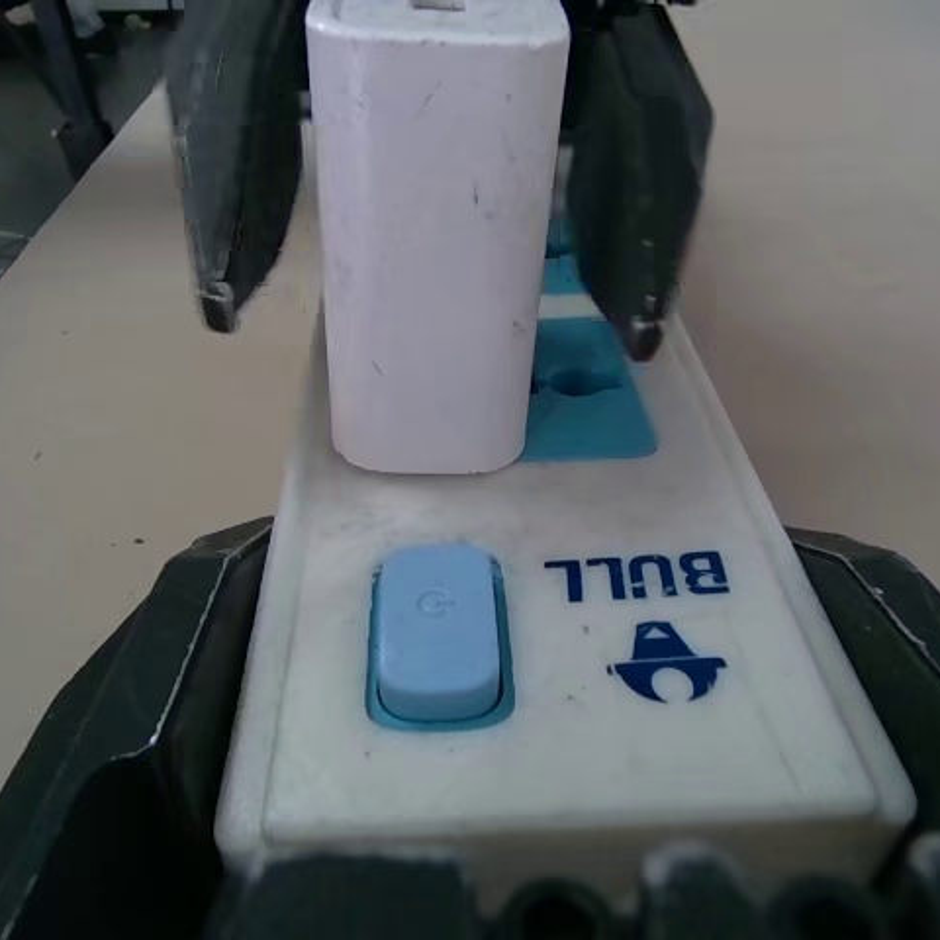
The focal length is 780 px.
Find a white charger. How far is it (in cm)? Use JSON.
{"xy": [443, 234], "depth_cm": 7.5}
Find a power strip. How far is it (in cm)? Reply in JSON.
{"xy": [553, 664], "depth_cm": 7.2}
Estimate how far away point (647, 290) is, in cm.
9.7
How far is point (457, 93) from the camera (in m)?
0.069
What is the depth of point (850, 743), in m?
0.065
